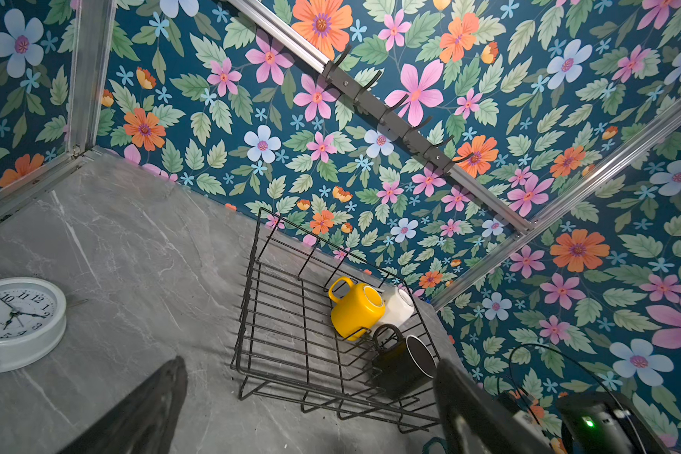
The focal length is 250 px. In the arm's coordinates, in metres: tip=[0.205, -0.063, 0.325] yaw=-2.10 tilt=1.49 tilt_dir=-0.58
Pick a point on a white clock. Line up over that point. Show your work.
White clock: at (11, 322)
Where the gripper would land: below the picture
Offset right in the picture ≈ -0.195 m
Offset up in the picture ≈ 0.129 m
Picture right, in the arm's axes = (cos(yaw), sin(yaw)) = (cos(-2.10), sin(-2.10)) = (-0.505, -0.863)
Picture up, in the arm's axes = (-sin(yaw), cos(yaw)) = (0.863, -0.505)
Move = offset right × picture right + offset up × picture up = -0.195 × (-0.505, -0.863) + 0.129 × (0.863, -0.505) = (0.210, 0.103) m
Goal = tip + move = (0.205, -0.063) + (0.210, 0.103) = (0.415, 0.040) m
Length of the move = √(0.210² + 0.103²) = 0.234 m
Already lined up (within 0.02 m)? 0.234 ≥ 0.02, so no
